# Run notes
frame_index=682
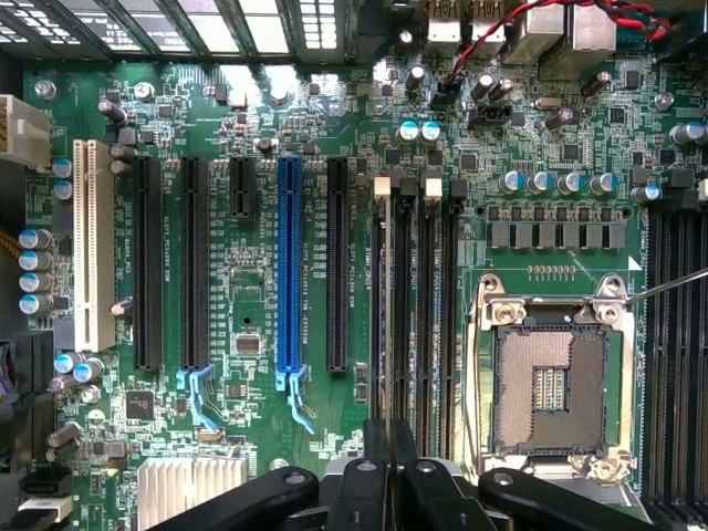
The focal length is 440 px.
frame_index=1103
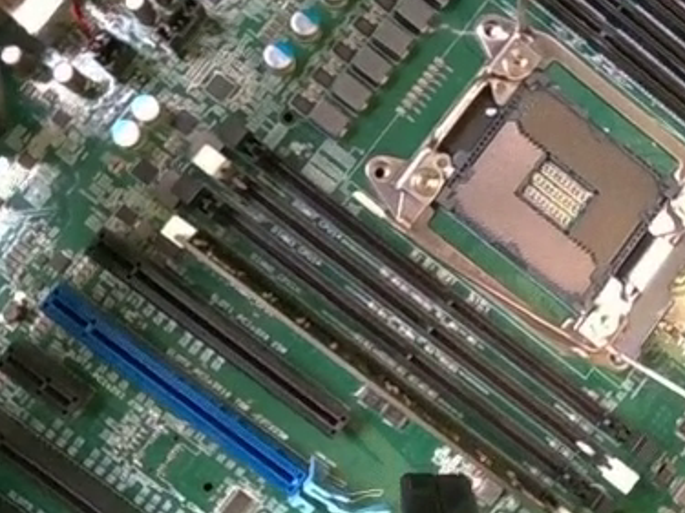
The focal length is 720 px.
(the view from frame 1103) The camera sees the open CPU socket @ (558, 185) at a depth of twenty-two centimetres.
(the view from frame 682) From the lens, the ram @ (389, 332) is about nineteen centimetres away.
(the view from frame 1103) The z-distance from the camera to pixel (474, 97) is twenty-two centimetres.
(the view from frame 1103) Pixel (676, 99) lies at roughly twenty-two centimetres from the camera.
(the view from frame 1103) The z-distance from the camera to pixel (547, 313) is twenty-two centimetres.
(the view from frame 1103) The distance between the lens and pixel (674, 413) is twenty-two centimetres.
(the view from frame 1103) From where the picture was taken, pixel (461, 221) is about twenty-two centimetres away.
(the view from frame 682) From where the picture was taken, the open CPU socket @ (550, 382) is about nineteen centimetres away.
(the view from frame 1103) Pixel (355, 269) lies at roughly twenty-two centimetres from the camera.
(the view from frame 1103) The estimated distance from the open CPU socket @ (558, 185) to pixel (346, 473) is eleven centimetres.
